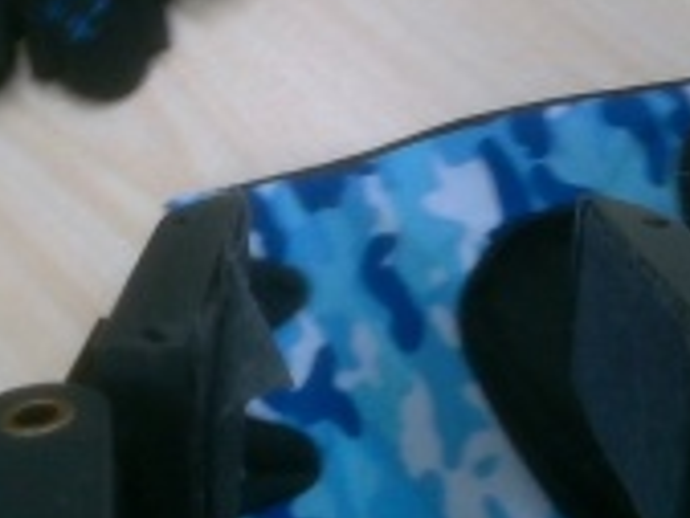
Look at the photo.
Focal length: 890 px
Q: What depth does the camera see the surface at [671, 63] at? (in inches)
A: 6.1
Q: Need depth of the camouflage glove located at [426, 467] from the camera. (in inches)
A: 5.1
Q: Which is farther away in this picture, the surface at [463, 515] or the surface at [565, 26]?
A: surface at [565, 26]
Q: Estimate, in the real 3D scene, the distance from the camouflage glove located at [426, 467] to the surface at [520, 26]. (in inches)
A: 3.2
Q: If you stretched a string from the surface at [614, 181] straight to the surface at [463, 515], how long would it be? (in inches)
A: 2.1
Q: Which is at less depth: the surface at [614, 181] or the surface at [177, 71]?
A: surface at [614, 181]
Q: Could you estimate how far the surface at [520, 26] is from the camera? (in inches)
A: 6.3
